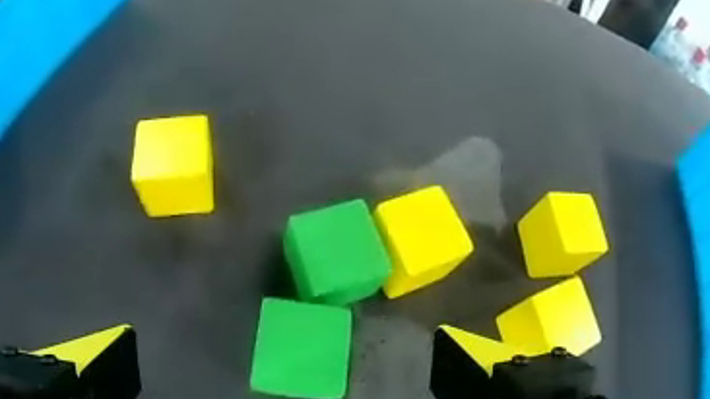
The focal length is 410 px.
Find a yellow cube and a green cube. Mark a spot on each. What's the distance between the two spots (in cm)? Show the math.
Yellow cube: pixel (173, 155), depth ~ 15.2 cm
Green cube: pixel (301, 349), depth ~ 11.7 cm
Difference in the image plane ~ 7.8 cm
Depth difference = 15.2 - 11.7 = 3.5 cm
Straight-line distance = sqrt(difference in the image plane**2 + depth difference**2) = sqrt(7.8**2 + 3.5**2) = 8.5 cm
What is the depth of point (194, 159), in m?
0.15
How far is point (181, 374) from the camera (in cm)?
13.6
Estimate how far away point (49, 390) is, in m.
0.06
